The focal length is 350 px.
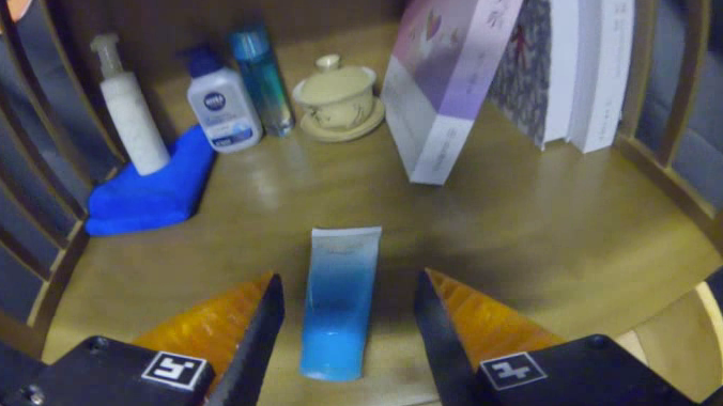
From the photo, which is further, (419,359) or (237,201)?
(237,201)

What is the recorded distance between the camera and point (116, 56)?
0.253 m

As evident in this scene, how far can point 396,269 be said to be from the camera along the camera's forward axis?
20.4cm

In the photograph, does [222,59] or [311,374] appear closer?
[311,374]

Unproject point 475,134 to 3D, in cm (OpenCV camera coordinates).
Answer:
(10.4, -6.9, 29.4)

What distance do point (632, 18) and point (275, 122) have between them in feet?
1.102

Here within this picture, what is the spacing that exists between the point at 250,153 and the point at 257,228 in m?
0.116

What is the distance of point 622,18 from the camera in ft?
0.476

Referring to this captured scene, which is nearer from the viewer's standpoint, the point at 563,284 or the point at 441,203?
the point at 563,284

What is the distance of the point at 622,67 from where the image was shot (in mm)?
174

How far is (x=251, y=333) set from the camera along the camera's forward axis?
100mm

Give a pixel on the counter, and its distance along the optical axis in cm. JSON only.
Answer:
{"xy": [571, 233], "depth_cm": 19.3}

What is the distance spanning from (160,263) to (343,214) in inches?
5.96

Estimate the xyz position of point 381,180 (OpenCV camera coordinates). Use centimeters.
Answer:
(1.5, -2.0, 26.9)

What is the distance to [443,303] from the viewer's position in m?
0.117

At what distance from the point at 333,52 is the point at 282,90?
6.8 cm

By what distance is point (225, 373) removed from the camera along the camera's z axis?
7.5cm

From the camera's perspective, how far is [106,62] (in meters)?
0.248

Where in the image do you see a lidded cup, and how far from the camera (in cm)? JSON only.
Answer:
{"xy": [336, 96], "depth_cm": 27.1}
